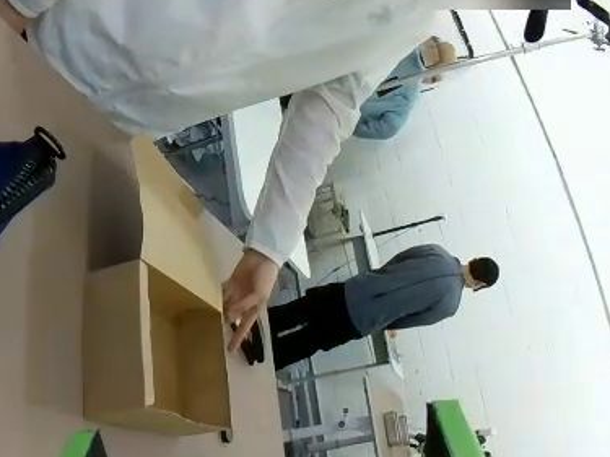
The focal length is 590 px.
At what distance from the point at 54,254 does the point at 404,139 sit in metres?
4.620

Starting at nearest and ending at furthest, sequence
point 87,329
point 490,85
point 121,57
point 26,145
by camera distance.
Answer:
point 26,145 → point 87,329 → point 121,57 → point 490,85

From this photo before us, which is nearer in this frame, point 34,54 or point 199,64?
point 34,54

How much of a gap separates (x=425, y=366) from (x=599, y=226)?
172.9 centimetres

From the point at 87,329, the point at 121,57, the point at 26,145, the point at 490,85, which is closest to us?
the point at 26,145

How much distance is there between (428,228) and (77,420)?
167.80 inches

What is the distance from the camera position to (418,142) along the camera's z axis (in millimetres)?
4988

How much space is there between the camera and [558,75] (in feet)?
15.399

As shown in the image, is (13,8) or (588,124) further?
(588,124)

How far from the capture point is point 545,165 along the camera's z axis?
177.12 inches

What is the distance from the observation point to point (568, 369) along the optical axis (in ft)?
12.857

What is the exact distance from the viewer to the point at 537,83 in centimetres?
475.2

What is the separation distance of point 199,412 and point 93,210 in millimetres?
331

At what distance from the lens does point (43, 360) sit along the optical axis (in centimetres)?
57.3

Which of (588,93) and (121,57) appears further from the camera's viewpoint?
(588,93)

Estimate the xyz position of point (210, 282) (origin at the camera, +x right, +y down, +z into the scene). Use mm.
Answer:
(-142, 81, 883)

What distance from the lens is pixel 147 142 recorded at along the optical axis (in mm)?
793

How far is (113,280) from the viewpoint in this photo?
26.39 inches

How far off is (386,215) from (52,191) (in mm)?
4308

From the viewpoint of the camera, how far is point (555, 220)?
4.339m

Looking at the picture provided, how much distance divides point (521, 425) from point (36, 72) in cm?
406.7

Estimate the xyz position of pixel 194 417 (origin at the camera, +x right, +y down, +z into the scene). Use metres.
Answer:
(-0.161, 0.277, 0.827)

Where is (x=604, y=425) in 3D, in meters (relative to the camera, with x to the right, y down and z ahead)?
(2.151, 1.358, 3.677)
